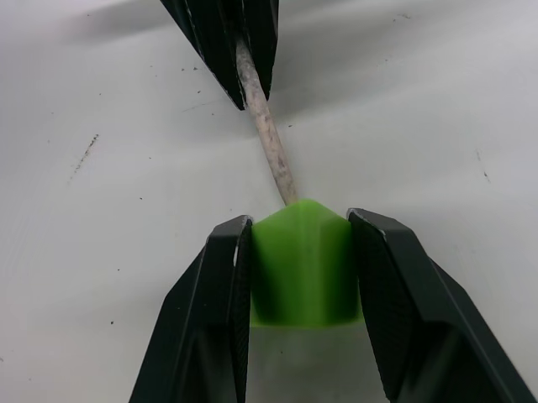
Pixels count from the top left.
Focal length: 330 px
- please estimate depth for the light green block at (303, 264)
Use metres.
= 0.079
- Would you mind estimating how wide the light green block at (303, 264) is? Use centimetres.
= 2.7
